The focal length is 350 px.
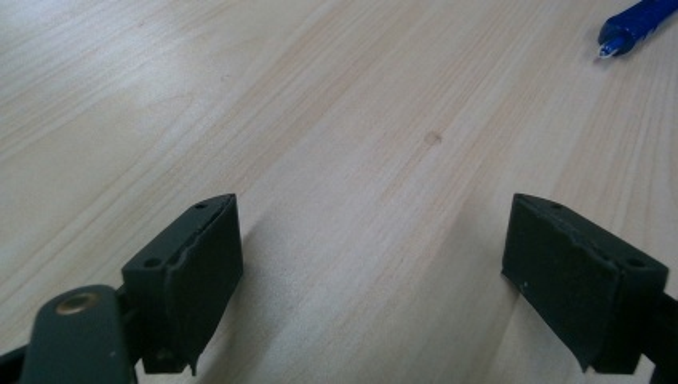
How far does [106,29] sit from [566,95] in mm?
198

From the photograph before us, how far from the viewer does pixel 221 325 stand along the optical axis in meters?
0.094

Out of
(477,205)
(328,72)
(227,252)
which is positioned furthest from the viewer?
(328,72)

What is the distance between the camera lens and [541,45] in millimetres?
149

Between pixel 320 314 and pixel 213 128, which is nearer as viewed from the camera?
pixel 320 314

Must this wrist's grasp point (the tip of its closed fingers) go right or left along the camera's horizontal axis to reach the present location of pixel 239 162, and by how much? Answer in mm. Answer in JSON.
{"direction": "left", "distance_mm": 45}

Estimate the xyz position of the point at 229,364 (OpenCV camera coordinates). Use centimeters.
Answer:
(-2.8, 4.5, 9.0)

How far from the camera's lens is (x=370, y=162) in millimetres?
120

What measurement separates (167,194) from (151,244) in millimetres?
52

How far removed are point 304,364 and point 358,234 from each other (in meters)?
0.039

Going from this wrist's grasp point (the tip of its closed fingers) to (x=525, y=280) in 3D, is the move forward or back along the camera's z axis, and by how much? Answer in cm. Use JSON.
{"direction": "back", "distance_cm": 2.9}

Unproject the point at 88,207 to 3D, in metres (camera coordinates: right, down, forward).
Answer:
(-0.081, 0.005, 0.112)

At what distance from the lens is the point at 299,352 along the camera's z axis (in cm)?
9.1

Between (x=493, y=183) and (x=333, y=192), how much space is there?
5.4cm

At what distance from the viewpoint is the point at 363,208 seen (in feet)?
0.365

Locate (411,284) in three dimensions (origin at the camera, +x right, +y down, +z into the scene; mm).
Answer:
(21, 27, 100)

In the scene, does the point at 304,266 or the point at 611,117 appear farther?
the point at 611,117

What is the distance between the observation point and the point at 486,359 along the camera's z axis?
0.090m

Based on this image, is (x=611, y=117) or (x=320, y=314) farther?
(x=611, y=117)

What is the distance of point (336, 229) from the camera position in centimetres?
10.8

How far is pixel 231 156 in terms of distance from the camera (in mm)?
121

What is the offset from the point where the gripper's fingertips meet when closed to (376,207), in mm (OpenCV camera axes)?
(2, -2, -1)

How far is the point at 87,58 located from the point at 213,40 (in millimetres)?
53

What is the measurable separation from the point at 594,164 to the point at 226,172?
0.127 metres

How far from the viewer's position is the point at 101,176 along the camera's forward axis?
0.384 feet

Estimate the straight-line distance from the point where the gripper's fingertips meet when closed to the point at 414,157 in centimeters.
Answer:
2.6

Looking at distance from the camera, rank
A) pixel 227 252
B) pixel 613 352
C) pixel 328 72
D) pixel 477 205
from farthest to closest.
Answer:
pixel 328 72
pixel 477 205
pixel 227 252
pixel 613 352
